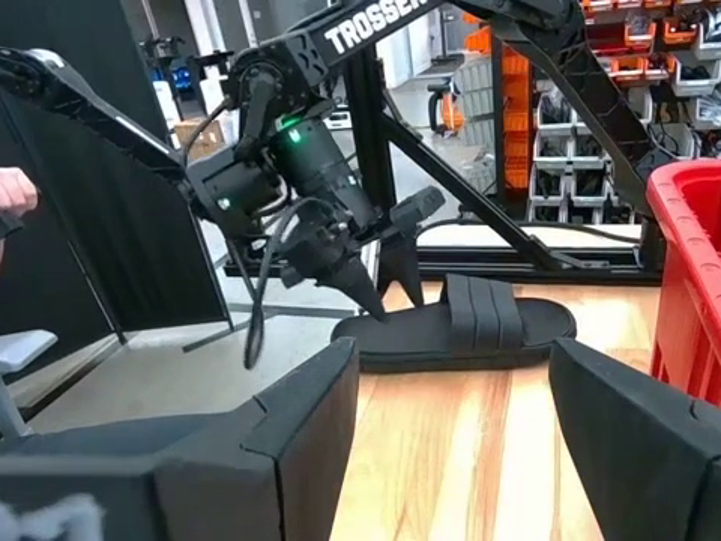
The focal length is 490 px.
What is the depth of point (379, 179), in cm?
62.3
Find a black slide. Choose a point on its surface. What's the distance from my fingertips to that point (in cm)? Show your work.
Where the fingertips would meet: pixel (452, 355), depth ~ 10.9 cm
Black slide: pixel (482, 331), depth ~ 49.2 cm
Forward = object depth - fingertip depth = 49.2 - 10.9 = 38.3 cm
Right of the fingertips ~ 6.7 cm
Down from the fingertips ~ 4.1 cm
Distance = sqrt(forward**2 + right**2 + down**2) = sqrt(38.3**2 + 6.7**2 + 4.1**2) = 39.1 cm
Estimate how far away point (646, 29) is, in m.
1.805
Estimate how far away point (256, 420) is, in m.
0.067
